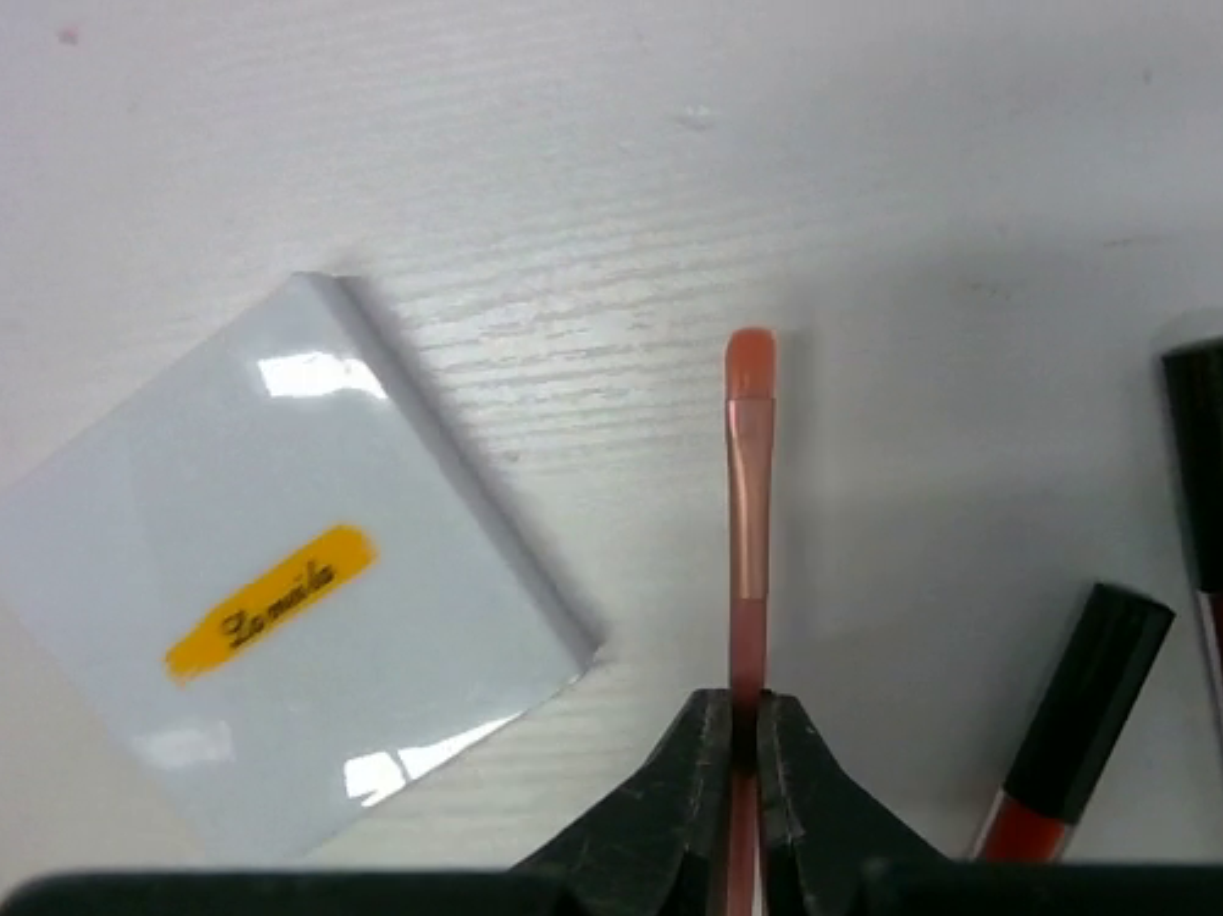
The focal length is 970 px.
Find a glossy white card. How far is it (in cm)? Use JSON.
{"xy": [277, 609], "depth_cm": 15.4}
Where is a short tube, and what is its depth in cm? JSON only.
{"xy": [1067, 746], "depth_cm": 15.7}
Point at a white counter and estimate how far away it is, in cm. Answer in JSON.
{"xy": [997, 167], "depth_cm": 14.5}
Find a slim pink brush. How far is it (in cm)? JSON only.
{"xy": [748, 523], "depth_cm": 15.5}
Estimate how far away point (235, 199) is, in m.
0.150
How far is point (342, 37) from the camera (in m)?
0.144
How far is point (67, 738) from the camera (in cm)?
17.0
